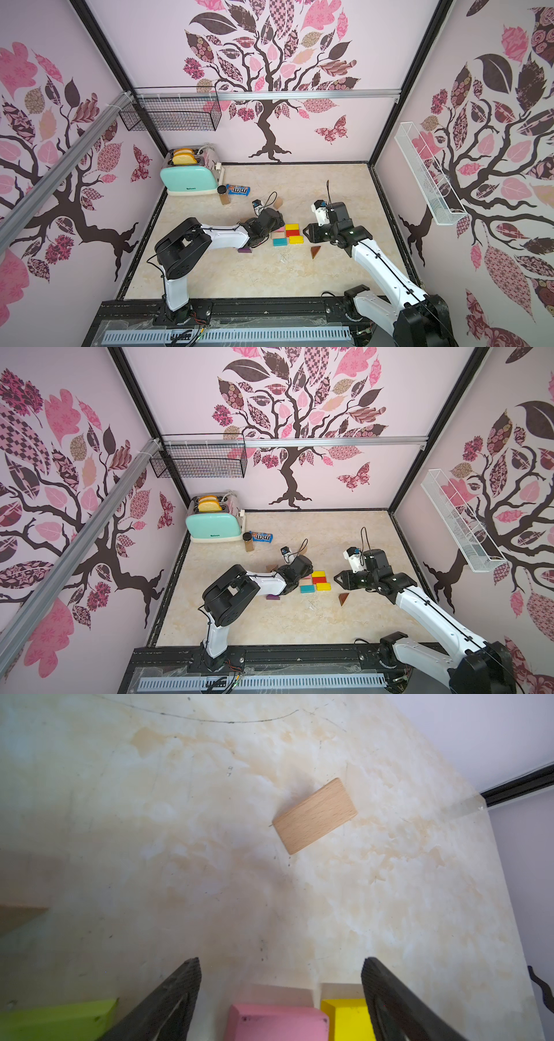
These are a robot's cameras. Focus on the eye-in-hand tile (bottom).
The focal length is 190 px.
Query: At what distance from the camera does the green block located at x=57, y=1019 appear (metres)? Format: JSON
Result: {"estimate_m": 0.070}
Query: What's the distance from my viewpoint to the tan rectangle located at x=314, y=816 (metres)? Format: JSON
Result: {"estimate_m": 0.143}
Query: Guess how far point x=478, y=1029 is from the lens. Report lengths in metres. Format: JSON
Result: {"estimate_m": 0.235}
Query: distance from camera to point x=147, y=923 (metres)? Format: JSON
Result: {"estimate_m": 0.098}
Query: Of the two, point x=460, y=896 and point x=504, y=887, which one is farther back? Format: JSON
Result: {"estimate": "point x=504, y=887"}
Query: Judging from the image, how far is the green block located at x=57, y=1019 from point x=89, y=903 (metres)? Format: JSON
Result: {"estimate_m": 0.040}
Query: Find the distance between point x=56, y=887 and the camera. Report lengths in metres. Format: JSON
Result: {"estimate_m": 0.085}
